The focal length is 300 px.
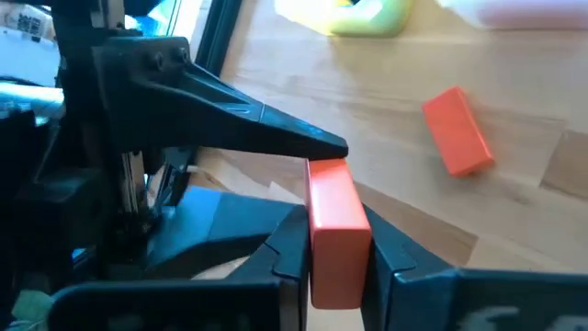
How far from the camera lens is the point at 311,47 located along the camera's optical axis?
0.36 m

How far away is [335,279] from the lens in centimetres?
8.0

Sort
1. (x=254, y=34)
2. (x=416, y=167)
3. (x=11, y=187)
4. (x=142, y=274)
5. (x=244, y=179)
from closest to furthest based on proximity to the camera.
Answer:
(x=11, y=187) → (x=142, y=274) → (x=416, y=167) → (x=244, y=179) → (x=254, y=34)

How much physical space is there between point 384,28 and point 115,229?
0.859 feet

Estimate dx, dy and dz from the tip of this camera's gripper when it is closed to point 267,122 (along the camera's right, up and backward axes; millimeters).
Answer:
(-23, 36, -10)

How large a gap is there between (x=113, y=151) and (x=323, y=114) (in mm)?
244

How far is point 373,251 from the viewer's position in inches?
2.91

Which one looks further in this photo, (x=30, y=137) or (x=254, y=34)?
(x=254, y=34)

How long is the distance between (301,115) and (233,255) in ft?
0.82

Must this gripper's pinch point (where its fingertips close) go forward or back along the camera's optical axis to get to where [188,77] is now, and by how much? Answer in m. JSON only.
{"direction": "forward", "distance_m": 0.021}

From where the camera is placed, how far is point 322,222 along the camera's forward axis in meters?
0.08

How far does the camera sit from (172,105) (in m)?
0.11

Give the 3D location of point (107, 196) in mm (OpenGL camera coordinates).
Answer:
(-76, -12, -117)

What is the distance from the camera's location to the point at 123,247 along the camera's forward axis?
128 mm

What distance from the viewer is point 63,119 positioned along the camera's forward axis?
10.8cm

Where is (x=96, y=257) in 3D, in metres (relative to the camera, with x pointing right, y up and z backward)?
(-0.084, -0.038, -0.122)

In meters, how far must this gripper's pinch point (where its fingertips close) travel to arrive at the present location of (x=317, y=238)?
0.03

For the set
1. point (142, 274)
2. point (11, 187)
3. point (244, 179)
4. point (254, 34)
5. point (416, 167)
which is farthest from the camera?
point (254, 34)

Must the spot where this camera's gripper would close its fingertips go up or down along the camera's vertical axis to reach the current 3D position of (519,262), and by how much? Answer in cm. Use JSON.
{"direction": "down", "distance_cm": 4.2}

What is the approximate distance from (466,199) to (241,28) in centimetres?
43.8

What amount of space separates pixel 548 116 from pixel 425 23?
5.02 inches

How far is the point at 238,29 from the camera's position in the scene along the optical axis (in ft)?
1.65

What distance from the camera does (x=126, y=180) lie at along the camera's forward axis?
12.0 cm

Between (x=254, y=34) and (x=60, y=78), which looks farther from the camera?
(x=254, y=34)

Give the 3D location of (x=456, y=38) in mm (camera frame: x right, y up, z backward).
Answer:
(128, 105, -240)

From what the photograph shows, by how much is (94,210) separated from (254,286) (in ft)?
0.34

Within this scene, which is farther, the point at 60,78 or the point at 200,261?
the point at 200,261
